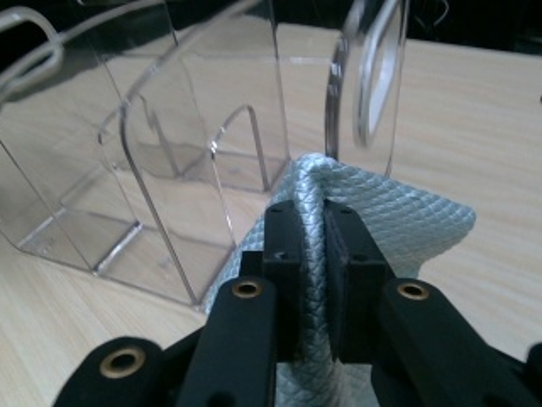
Farther one, the spot at pixel (525, 192) or the spot at pixel (397, 131)?
a. the spot at pixel (397, 131) b. the spot at pixel (525, 192)
a. the spot at pixel (397, 131)
The spot at pixel (447, 102) closer than the spot at pixel (424, 19)?
a. No b. Yes
b. Yes
Which is closer: the spot at pixel (124, 206), the spot at pixel (493, 326)?
a. the spot at pixel (124, 206) b. the spot at pixel (493, 326)
b. the spot at pixel (493, 326)
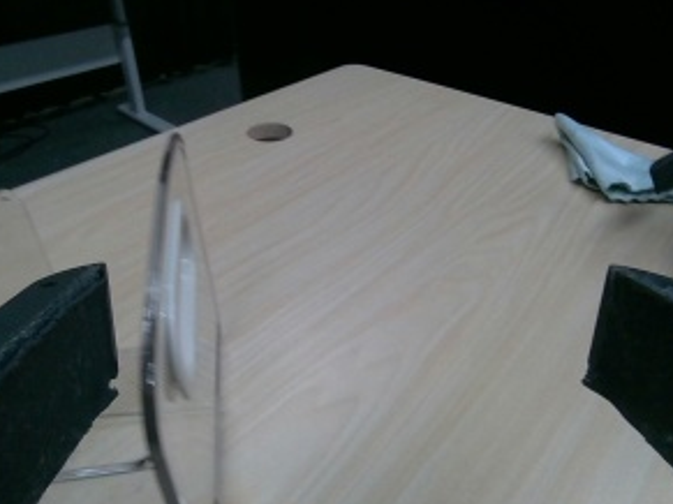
Farther one, the spot at pixel (116, 116) or the spot at pixel (422, 438)?
a. the spot at pixel (422, 438) b. the spot at pixel (116, 116)
b. the spot at pixel (116, 116)
The spot at pixel (121, 128) closer than the spot at pixel (655, 472)?
a. Yes b. No
b. No
Which is closer: the spot at pixel (394, 488), the spot at pixel (255, 336)?
a. the spot at pixel (394, 488) b. the spot at pixel (255, 336)
a. the spot at pixel (394, 488)
